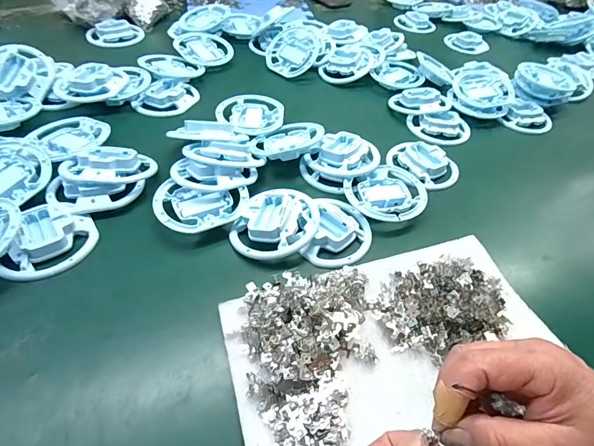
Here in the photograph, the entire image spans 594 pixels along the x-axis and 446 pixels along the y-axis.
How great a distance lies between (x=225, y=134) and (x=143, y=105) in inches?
8.04

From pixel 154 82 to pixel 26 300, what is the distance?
0.401 metres

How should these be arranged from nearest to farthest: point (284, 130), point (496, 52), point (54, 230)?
point (54, 230) → point (284, 130) → point (496, 52)

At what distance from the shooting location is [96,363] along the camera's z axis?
1.073 feet

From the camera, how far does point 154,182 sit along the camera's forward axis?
0.494 metres

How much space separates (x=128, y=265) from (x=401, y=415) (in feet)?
0.990

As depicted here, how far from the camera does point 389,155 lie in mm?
555

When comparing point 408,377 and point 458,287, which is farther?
point 458,287

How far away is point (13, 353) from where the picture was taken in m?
0.330

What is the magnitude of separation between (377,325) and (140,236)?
27.5 centimetres

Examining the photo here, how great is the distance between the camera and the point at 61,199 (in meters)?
0.447

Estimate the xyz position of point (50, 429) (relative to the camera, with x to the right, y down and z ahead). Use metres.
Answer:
(-0.187, 0.158, 0.293)

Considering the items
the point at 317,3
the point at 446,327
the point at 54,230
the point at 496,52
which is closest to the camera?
the point at 446,327

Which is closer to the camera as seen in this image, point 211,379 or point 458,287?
point 211,379

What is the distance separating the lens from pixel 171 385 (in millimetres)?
316

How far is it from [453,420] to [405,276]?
0.194 m

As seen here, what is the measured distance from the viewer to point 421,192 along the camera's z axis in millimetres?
475

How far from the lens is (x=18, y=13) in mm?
821

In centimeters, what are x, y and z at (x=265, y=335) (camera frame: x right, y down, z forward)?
(-2.6, 9.8, 32.2)

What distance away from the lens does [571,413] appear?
18.8 centimetres

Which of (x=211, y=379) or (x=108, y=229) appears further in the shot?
(x=108, y=229)

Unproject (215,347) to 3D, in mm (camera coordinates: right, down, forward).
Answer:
(-73, 112, 338)

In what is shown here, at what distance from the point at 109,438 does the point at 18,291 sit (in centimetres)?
18.0
